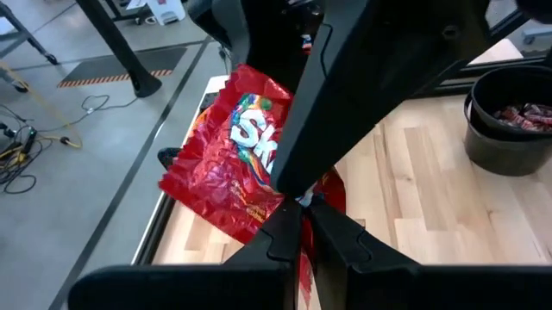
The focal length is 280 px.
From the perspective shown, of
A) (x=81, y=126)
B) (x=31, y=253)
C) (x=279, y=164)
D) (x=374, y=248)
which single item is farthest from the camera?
(x=81, y=126)

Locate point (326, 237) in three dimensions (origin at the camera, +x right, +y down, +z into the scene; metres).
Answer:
(0.013, 0.021, 0.074)

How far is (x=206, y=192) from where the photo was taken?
0.114 meters

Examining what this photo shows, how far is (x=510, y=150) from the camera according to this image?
388 mm

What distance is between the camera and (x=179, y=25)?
3626mm

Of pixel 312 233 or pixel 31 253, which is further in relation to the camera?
pixel 31 253

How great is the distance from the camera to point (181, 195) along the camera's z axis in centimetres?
11.8

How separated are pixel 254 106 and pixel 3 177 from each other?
120.56 inches

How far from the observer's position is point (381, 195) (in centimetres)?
46.6

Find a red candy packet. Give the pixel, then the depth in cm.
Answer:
[234, 168], 11.1 cm

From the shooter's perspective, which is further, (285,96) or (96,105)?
(96,105)

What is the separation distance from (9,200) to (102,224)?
972 mm

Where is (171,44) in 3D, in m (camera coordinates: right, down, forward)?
(-1.277, -1.350, 3.305)

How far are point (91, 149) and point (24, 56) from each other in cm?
299.8

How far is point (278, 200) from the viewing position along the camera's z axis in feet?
0.332

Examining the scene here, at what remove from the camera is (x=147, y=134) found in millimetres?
2203

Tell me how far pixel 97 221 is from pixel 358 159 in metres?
1.778

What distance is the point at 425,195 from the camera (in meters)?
0.450
